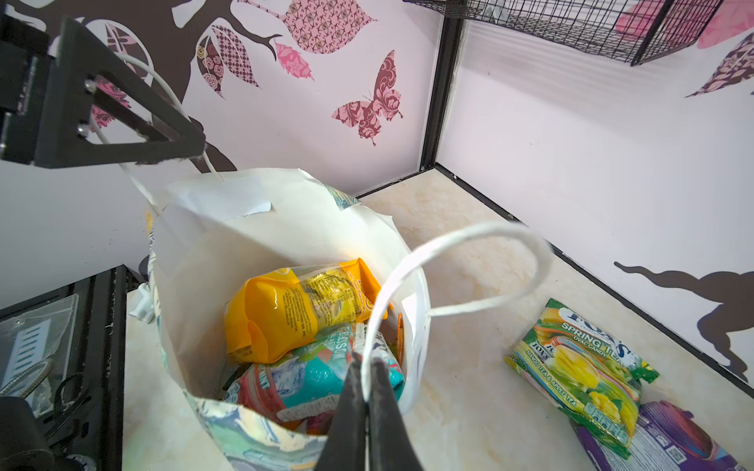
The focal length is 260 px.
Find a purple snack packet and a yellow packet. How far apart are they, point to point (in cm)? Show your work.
Purple snack packet: at (671, 444), depth ≈ 28.5 cm
Yellow packet: at (294, 301), depth ≈ 23.7 cm
Difference across the image ≈ 42.4 cm
Depth difference = 28.5 - 23.7 = 4.8 cm
Total distance = √(difference across the image² + depth difference²) = √(42.4² + 4.8²) = 42.7 cm
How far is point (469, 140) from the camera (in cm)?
64.5
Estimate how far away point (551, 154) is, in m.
0.505
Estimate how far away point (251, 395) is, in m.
0.187
